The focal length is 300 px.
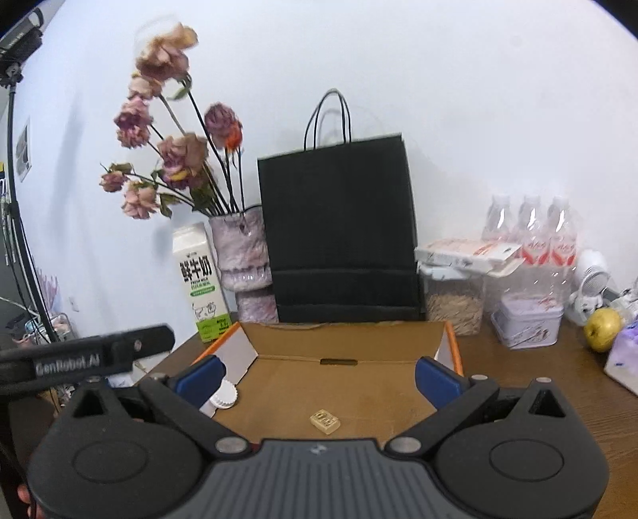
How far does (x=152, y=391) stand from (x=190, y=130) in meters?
0.70

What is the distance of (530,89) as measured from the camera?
0.33 meters

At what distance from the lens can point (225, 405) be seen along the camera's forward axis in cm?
36.3

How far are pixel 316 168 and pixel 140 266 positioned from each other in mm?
704

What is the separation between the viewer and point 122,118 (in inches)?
12.89

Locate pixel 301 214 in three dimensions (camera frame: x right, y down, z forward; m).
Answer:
(-0.029, -0.119, 0.469)

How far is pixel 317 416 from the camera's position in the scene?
13.04 inches

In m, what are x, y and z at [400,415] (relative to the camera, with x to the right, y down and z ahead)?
(0.097, 0.152, 0.323)

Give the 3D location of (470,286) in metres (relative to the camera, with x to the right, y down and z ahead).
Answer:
(0.235, -0.002, 0.419)

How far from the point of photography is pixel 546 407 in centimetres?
6.6

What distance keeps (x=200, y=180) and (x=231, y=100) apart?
0.811 feet

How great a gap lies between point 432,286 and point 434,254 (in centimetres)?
5.5

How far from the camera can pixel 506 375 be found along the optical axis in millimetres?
338

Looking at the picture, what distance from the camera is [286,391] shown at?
0.40 m

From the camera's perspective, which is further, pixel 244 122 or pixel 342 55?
pixel 244 122

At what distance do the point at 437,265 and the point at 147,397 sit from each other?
1.392 ft

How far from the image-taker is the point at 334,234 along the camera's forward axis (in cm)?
46.0

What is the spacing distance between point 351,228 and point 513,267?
250 millimetres

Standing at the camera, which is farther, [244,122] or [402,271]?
[244,122]

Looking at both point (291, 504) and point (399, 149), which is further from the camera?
point (399, 149)

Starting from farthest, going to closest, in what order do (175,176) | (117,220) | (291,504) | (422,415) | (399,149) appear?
(117,220), (175,176), (399,149), (422,415), (291,504)

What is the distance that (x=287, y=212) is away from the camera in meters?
0.48

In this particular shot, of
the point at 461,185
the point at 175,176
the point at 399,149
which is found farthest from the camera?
the point at 461,185
